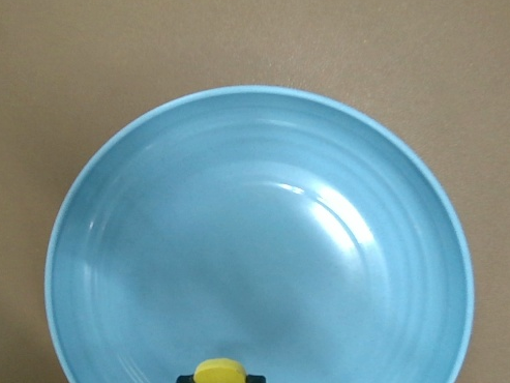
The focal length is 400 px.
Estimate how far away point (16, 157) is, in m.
0.207
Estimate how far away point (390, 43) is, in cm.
18.3
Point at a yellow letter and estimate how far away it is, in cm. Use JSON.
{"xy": [219, 378], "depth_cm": 15.3}
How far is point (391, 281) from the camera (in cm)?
19.5
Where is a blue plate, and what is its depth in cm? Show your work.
Location: (255, 225)
Opposite edges: (49, 252), (472, 278)
Apparent size = √((472 - 49)² + (278 - 252)²) = 424 px
Real size ≈ 19.2 cm
Distance = focal length × real size / apparent size = 400 × 19.2 / 424 = 18.1 cm
